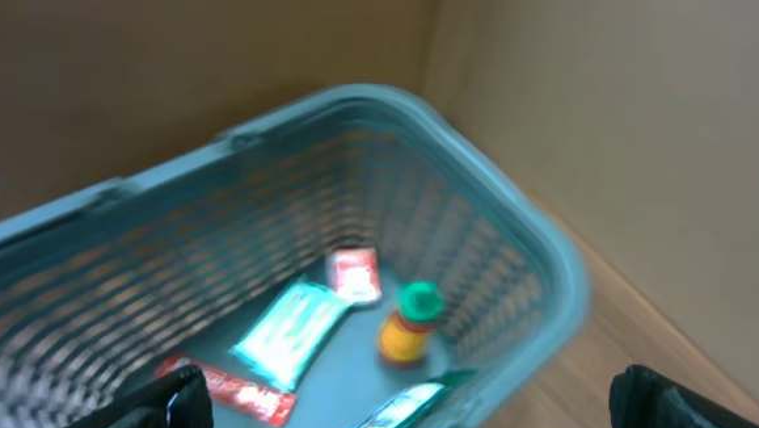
[request] As seen in the frame, should the basket seen at (146, 264) be carried up or down to reach the pale green packet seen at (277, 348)?
[reply] Down
[request] in the image, relative to the pale green packet, is the basket seen at (146, 264) left or right?
[reply] Left
[request] Is the pale green packet too broad to fit between fingers with a 3.9 cm opening?
[reply] Yes
